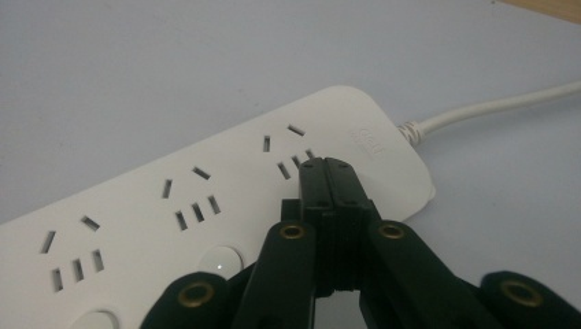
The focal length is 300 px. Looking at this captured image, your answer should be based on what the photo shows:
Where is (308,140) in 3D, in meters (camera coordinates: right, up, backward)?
(0.008, 0.010, -0.130)

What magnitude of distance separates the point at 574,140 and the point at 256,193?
7.32 inches

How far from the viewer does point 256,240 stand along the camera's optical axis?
0.11 meters

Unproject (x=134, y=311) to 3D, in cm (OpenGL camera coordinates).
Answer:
(-5.1, -4.8, -9.7)

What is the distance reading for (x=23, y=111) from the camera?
6.45 inches

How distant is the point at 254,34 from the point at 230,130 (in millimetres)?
98

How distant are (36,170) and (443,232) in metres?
0.20

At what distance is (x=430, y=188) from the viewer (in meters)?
0.12

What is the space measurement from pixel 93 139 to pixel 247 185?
0.320ft

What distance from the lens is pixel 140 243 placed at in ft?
0.35

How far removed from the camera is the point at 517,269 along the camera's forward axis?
13.7cm

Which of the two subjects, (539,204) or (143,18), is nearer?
(539,204)

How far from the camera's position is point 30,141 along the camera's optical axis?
0.510 ft

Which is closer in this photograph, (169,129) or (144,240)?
(144,240)

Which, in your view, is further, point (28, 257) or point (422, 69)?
point (422, 69)

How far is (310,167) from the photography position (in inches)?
4.08

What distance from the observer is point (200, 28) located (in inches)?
7.82

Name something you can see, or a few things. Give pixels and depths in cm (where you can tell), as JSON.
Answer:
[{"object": "round button", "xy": [219, 261], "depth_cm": 10.4}, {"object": "power strip", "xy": [171, 206], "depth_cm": 11.4}, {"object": "cord", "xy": [492, 106]}]
